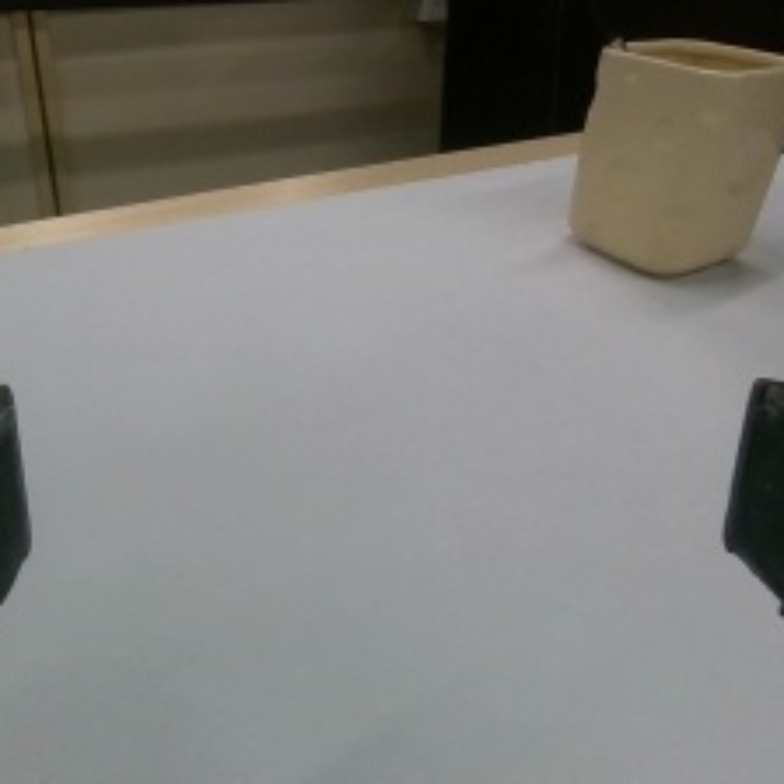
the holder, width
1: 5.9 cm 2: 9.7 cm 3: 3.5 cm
2
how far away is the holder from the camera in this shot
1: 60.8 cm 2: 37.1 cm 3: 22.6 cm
2
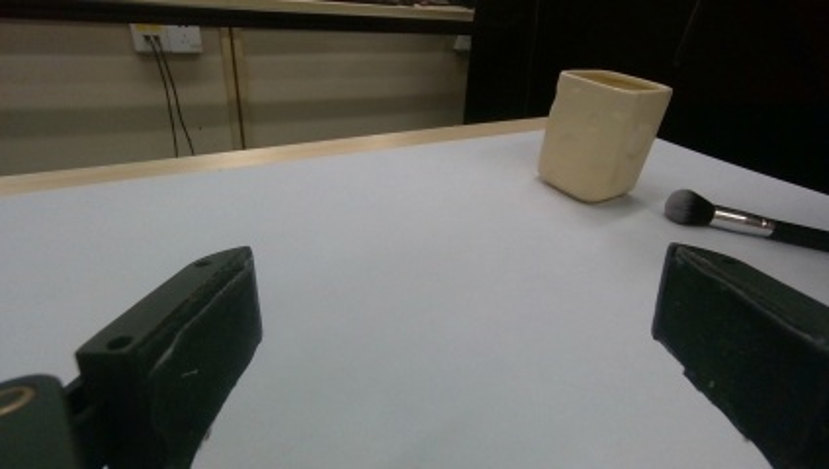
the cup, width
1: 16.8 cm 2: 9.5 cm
2
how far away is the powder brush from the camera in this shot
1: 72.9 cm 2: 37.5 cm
2
